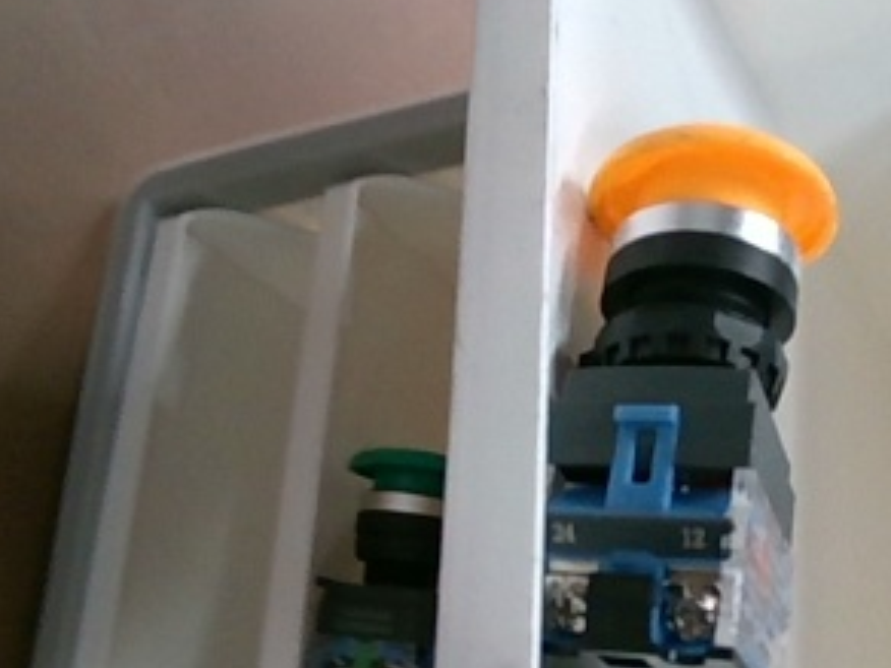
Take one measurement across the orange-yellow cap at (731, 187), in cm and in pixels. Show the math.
Physical span ~ 4.2 cm
Endpoints: (598, 171), (834, 201)
Apparent span = sqrt((834 - 598)**2 + (201 - 171)**2) = 238 px
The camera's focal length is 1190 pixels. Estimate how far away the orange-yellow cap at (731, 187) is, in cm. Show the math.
Distance from the camera = focal length * physical span / apparent span = 1190 * 4.2 / 238 = 21.0 cm
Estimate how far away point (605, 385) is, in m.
0.173
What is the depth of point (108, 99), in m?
0.387
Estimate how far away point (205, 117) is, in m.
0.429
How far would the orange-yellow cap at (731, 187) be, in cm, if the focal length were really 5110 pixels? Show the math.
Distance from the camera = focal length * physical span / apparent span = 5110 * 4.2 / 238 = 90.2 cm
